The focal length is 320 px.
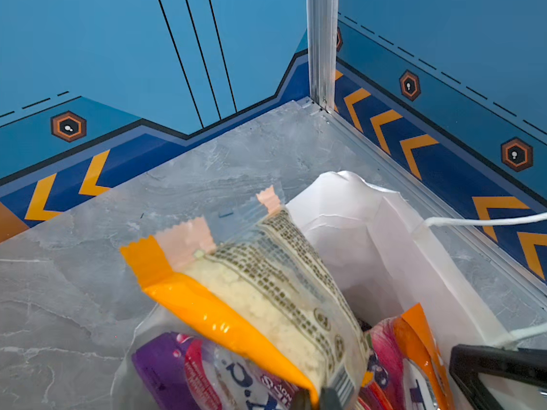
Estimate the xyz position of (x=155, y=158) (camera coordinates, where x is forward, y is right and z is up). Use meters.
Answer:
(0.638, -0.212, 0.078)

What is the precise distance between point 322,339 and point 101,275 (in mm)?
482

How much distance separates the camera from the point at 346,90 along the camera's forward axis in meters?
0.678

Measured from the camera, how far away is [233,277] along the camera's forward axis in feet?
0.318

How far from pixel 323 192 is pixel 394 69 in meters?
0.422

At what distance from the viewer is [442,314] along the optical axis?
0.547ft

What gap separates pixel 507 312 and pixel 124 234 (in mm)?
565

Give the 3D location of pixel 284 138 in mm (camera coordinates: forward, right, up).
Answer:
(638, 24, 119)

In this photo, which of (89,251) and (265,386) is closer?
(265,386)

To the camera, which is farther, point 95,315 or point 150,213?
point 150,213

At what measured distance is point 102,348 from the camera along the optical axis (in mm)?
434

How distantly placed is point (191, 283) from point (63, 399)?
1.400 ft

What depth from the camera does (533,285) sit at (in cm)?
44.3

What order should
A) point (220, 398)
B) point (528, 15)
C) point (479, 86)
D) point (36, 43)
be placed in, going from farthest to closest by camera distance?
point (36, 43) > point (479, 86) > point (528, 15) > point (220, 398)

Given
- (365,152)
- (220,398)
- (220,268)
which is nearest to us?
(220,268)

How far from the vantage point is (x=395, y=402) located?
0.582ft

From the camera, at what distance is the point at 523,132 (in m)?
0.386

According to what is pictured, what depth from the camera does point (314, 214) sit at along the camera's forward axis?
0.219 meters

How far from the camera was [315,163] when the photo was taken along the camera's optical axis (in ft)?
1.929

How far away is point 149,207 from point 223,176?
0.423ft

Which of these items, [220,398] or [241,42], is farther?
[241,42]

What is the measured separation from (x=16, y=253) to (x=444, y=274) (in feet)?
2.002

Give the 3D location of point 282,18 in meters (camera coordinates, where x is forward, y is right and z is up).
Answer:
(0.611, 0.021, 0.315)
